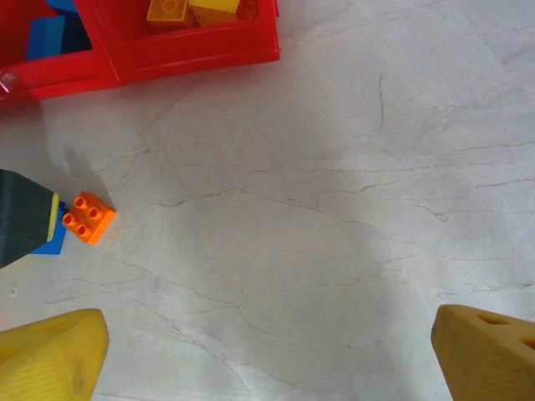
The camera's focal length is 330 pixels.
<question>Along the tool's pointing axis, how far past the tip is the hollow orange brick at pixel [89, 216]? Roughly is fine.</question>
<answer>15 centimetres.</answer>
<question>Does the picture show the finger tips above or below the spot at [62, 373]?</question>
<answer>Above.</answer>
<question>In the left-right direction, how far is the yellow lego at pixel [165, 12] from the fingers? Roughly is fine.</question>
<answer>Left 8 centimetres.</answer>
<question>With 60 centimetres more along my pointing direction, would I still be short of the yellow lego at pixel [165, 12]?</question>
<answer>No.</answer>
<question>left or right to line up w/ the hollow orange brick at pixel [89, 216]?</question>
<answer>Left.</answer>
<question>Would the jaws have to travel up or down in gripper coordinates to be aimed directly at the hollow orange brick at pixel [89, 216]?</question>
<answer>Down.</answer>
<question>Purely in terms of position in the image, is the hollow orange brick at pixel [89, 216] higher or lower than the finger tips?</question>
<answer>Higher.</answer>
